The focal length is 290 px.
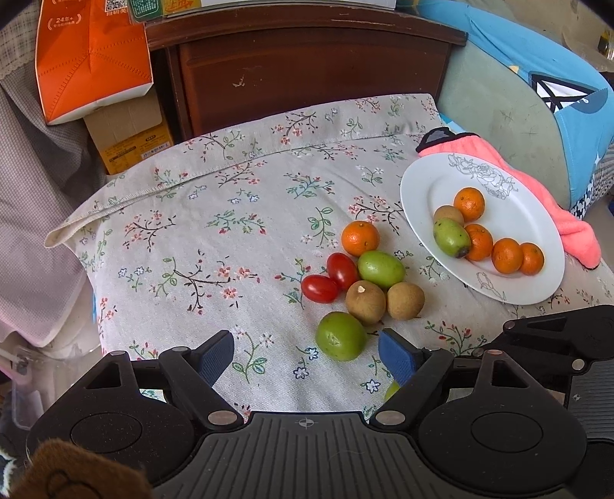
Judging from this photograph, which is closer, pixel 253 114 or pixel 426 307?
pixel 426 307

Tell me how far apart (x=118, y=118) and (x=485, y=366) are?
49.7 cm

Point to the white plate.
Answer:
(433,191)

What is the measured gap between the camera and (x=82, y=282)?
0.394m

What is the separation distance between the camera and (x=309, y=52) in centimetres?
28.4

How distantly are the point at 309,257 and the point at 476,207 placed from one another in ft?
0.541

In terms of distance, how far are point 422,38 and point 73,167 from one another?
0.587 m

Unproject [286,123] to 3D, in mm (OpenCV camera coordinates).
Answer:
(-25, -170, 312)

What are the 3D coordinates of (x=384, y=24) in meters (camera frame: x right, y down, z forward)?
(0.101, -0.319, 0.269)

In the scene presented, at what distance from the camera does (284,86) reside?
0.311 meters

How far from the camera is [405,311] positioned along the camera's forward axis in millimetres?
184

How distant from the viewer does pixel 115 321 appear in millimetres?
189

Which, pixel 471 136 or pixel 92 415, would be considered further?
pixel 471 136

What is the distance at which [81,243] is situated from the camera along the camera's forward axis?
0.908 ft

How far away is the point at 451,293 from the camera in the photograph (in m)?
0.213

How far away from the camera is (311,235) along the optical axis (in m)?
0.245

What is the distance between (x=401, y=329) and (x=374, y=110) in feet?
1.015

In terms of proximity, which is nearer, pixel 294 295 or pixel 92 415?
pixel 92 415
